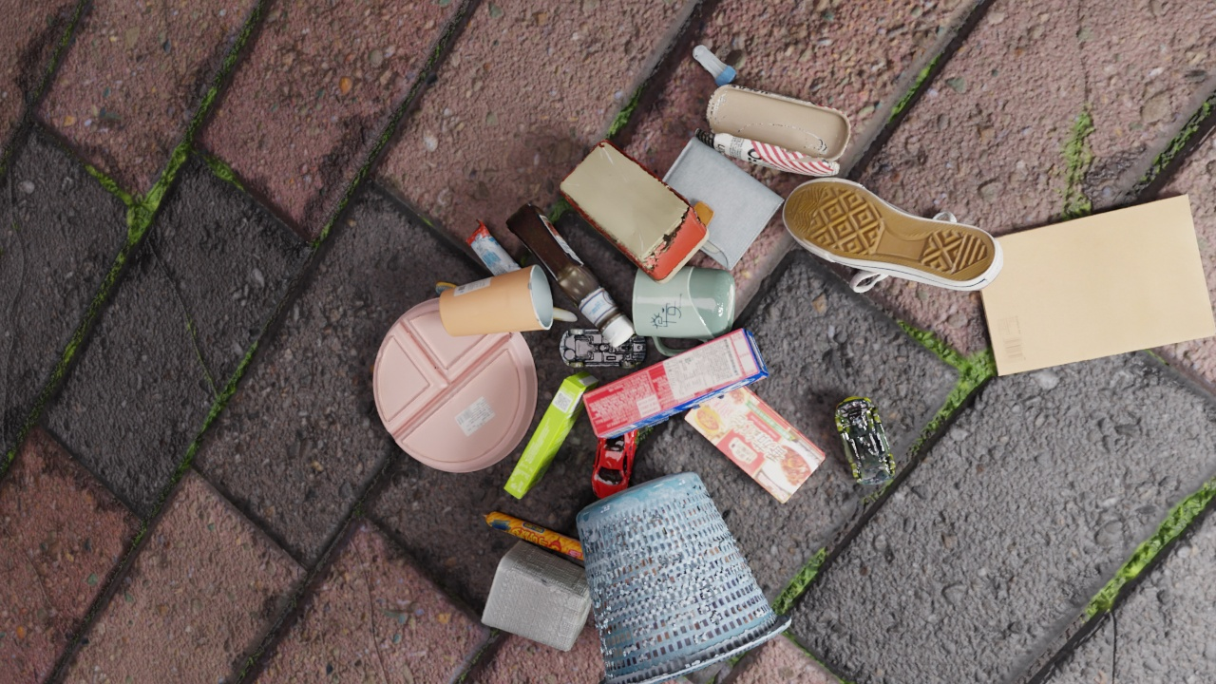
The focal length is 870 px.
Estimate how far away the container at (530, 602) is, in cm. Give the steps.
Edges: (492, 580), (589, 612)
Actual span ≈ 12.6 cm
Apparent span = √((589 − 492)² + (612 − 580)²) = 102 px
Distance from the camera = focal length × actual span ÷ apparent span = 870 × 12.6 ÷ 102 = 107.5 cm
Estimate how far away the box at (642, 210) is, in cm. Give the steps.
Edges: (581, 161), (690, 259)
Actual span ≈ 16.3 cm
Apparent span = √((690 − 581)² + (259 − 161)²) = 147 px
Distance from the camera = focal length × actual span ÷ apparent span = 870 × 16.3 ÷ 147 = 96.5 cm
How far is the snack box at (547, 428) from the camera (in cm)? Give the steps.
Edges: (587, 372), (515, 498)
Actual span ≈ 17.6 cm
Apparent span = √((587 − 515)² + (498 − 372)²) = 145 px
Distance from the camera = focal length × actual span ÷ apparent span = 870 × 17.6 ÷ 145 = 105.6 cm
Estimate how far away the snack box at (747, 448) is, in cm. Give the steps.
Edges: (705, 401), (803, 483)
Actual span ≈ 14.9 cm
Apparent span = √((803 − 705)² + (483 − 401)²) = 128 px
Distance from the camera = focal length × actual span ÷ apparent span = 870 × 14.9 ÷ 128 = 101.3 cm
